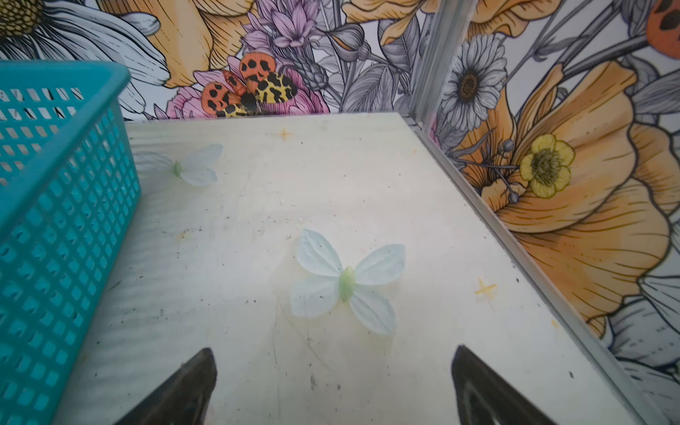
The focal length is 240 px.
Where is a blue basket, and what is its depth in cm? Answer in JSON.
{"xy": [69, 182], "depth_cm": 14.8}
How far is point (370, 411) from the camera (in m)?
0.151
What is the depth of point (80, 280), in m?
0.159
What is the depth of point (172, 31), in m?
0.317
